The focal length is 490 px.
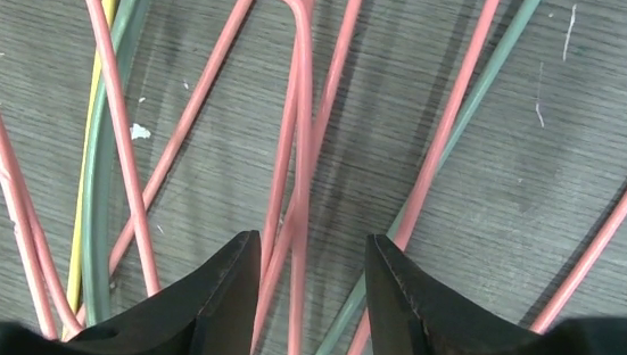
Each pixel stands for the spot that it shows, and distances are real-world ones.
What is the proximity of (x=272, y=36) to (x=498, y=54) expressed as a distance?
0.075 m

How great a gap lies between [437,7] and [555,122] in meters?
0.053

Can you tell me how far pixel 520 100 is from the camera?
0.522ft

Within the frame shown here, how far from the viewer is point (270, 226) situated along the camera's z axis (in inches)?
7.05

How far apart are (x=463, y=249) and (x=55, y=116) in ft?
0.530

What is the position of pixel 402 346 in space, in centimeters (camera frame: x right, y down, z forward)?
(1.5, 2.8, 8.1)

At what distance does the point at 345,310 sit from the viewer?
0.181 m

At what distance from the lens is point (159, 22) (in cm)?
17.8

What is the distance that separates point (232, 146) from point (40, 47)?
0.084 meters

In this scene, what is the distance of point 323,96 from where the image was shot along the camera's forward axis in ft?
0.560

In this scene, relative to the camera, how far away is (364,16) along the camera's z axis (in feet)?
0.539

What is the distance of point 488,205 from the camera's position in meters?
0.166

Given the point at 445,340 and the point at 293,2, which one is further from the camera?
the point at 293,2

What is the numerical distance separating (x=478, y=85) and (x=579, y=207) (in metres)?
0.053

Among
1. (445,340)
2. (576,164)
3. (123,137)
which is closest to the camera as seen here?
(445,340)

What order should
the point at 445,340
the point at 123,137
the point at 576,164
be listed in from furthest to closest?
the point at 123,137, the point at 576,164, the point at 445,340

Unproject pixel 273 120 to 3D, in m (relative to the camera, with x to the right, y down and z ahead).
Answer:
(-0.014, -0.020, 0.176)

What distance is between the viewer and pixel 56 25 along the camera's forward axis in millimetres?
186

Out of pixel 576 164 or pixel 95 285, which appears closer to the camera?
pixel 576 164

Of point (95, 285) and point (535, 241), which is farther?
point (95, 285)

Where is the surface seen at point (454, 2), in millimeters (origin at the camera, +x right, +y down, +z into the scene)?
(46, -56, 158)

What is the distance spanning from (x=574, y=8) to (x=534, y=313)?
10.1cm

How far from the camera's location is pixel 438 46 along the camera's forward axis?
161mm
